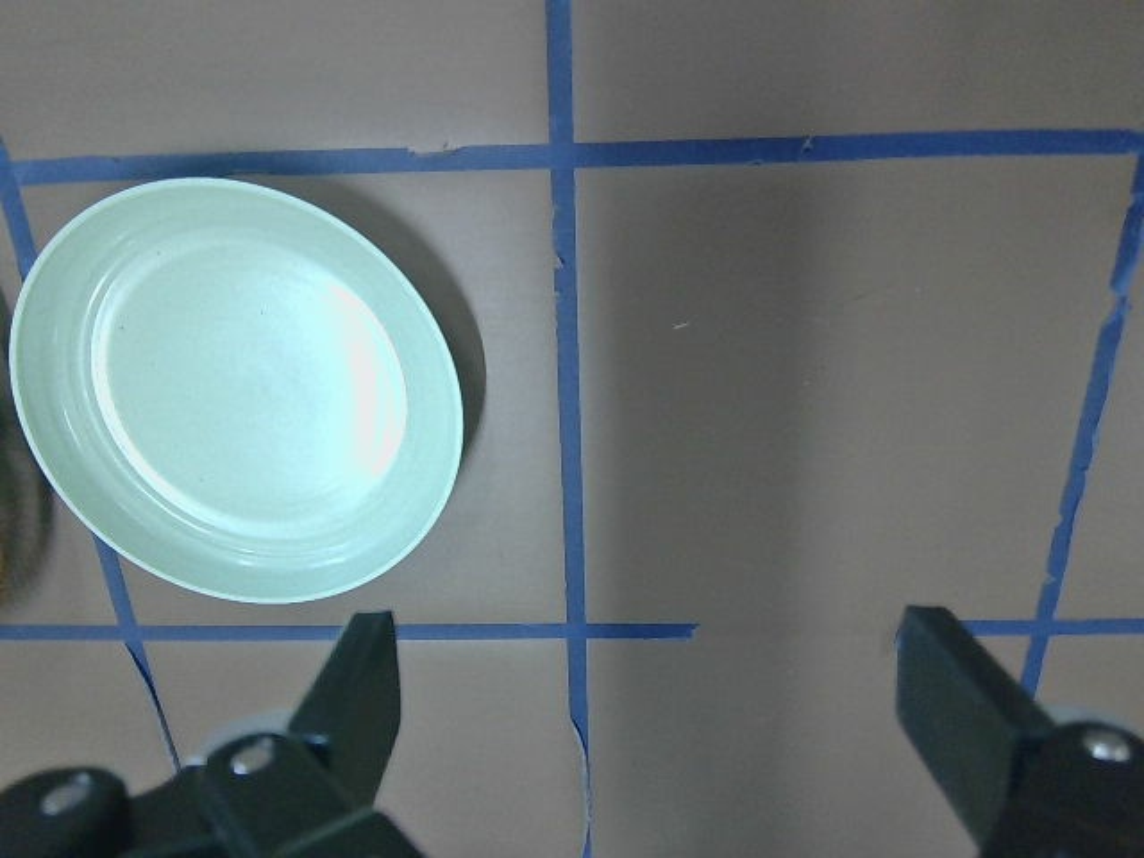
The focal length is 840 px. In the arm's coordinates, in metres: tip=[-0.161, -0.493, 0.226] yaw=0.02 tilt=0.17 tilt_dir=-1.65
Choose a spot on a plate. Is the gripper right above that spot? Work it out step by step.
Plate: at (236, 388)
Going straight down, the gripper lands at: (629, 327)
Gap right in the picture ≈ -0.180 m
Gap up in the picture ≈ -0.025 m
Picture right, in the arm's axes = (cos(yaw), sin(yaw)) = (cos(0.02), sin(0.02)) = (1.000, 0.020)
Picture up, in the arm's axes = (-sin(yaw), cos(yaw)) = (-0.020, 1.000)
Move = gap right * picture right + gap up * picture up = -0.180 * (1.000, 0.020) + (-0.025) * (-0.020, 1.000) = (-0.179, -0.029) m
New position = tip + move = (-0.161, -0.493) + (-0.179, -0.029) = (-0.340, -0.522) m
Length of the move = sqrt((-0.179)^2 + (-0.029)^2) = 0.181 m
Lined up (within 0.02 m)? 0.181 >= 0.02, so no
